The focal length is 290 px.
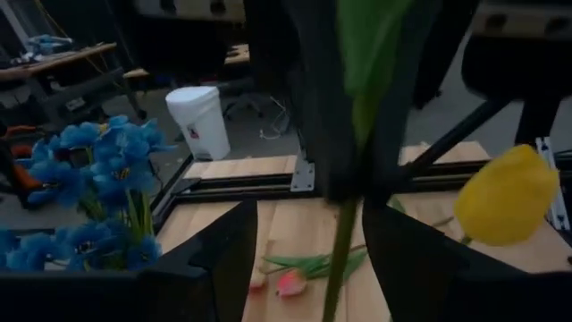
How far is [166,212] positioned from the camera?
649mm

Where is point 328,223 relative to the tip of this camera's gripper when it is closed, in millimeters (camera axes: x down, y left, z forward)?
(94, -67, 443)

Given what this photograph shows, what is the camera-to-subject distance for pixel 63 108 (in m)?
3.03

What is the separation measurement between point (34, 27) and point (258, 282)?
17.400ft

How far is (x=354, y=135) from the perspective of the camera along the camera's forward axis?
7.0cm

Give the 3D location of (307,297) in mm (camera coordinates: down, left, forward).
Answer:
(200, -29, 431)

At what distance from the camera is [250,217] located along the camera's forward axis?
0.09 m

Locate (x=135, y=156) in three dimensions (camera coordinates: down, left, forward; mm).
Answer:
(-5, 105, 199)

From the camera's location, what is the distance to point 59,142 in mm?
217

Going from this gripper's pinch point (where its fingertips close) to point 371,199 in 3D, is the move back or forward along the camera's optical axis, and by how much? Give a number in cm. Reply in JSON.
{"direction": "back", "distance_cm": 3.6}

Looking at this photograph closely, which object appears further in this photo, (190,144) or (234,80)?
(234,80)

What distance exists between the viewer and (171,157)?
9.094ft

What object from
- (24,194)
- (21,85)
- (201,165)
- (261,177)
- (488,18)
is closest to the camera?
(488,18)

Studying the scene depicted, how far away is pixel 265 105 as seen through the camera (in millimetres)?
3420

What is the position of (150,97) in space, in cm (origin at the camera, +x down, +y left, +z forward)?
(-102.7, 214.6, 450.3)

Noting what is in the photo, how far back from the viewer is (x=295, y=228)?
55.7 cm

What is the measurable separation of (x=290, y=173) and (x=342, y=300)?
337 mm

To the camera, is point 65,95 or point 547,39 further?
point 65,95

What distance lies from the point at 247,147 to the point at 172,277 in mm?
2673

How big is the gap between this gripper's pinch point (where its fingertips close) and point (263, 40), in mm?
69

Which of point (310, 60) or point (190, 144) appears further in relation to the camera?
point (190, 144)

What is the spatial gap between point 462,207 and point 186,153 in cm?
285.9

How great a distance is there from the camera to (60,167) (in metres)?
0.19

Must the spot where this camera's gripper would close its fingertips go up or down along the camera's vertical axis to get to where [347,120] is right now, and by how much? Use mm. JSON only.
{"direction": "up", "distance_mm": 30}

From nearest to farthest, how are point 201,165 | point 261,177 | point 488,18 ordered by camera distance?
1. point 488,18
2. point 261,177
3. point 201,165

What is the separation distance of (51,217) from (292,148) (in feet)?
6.52

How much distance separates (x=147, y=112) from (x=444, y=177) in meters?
4.11
